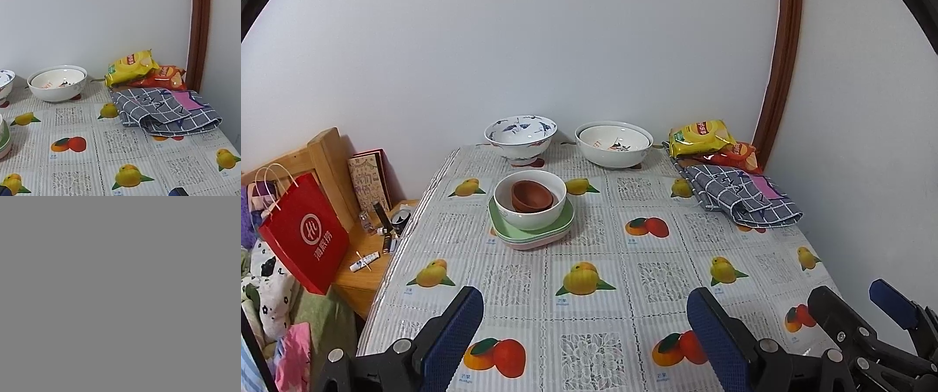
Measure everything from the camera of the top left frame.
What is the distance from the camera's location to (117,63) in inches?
28.68

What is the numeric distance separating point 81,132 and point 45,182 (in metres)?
0.17

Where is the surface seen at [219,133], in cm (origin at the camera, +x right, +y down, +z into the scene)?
(27.8, 8.7, 54.0)

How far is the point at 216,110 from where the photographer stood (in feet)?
2.50

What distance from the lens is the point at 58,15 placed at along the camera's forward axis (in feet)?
2.23

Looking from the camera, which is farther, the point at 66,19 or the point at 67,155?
the point at 66,19

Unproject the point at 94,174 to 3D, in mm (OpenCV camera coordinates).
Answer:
(-52, 154, 407)

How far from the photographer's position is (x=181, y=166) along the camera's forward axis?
434 millimetres

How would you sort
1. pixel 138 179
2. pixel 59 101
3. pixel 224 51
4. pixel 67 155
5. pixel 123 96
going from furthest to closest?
pixel 224 51
pixel 59 101
pixel 123 96
pixel 67 155
pixel 138 179

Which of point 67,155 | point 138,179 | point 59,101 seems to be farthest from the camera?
point 59,101

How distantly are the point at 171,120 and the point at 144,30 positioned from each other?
396 mm

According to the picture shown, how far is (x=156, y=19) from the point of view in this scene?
0.76 meters

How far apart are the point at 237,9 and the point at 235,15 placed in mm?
22

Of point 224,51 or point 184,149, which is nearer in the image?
point 184,149

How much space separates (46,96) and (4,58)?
263 millimetres

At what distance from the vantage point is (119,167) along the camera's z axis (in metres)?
0.43

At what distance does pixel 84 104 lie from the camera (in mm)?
636

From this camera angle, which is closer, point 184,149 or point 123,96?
point 184,149

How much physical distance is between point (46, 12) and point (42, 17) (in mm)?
26

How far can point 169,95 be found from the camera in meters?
0.61

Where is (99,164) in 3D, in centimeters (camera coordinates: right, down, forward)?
(-4.3, 14.1, 43.2)

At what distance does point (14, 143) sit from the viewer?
18.68 inches

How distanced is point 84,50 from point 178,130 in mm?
444
